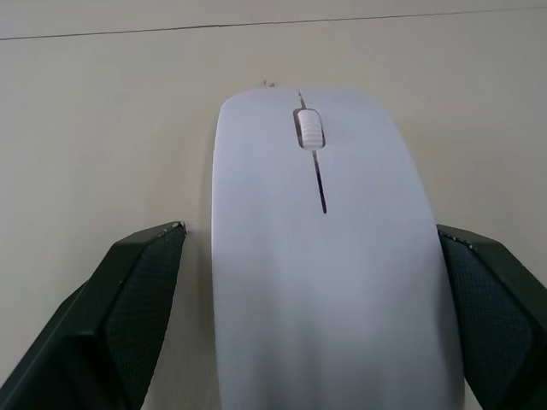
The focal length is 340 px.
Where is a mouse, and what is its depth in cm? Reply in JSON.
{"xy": [335, 316], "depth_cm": 7.6}
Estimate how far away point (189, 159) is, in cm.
11.5
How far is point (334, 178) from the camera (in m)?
0.093
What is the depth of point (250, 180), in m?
0.094
